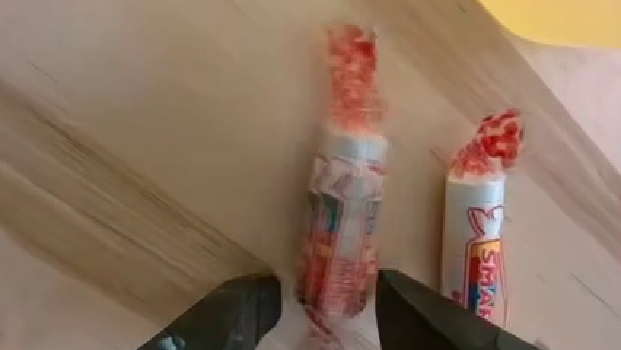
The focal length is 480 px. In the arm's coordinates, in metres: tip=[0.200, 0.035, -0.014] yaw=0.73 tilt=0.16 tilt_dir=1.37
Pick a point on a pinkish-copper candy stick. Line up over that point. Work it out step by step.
Pinkish-copper candy stick: at (338, 232)
Going straight down, the gripper lands at: (328, 295)
Offset right in the picture ≈ 0.000 m
Offset up in the picture ≈ 0.017 m
Picture right, in the arm's axes = (cos(yaw), sin(yaw)) = (cos(0.73), sin(0.73)) = (0.745, 0.667)
Picture up, in the arm's axes = (-sin(yaw), cos(yaw)) = (-0.667, 0.745)
Move = offset right × picture right + offset up × picture up = 0.000 × (0.745, 0.667) + 0.017 × (-0.667, 0.745) = (-0.011, 0.013) m
Goal = tip + move = (0.200, 0.035) + (-0.011, 0.013) = (0.189, 0.048) m
Length of the move = √((-0.011)² + 0.013²) = 0.017 m
Lined up before moving (within 0.02 m)? 0.017 < 0.02, so yes
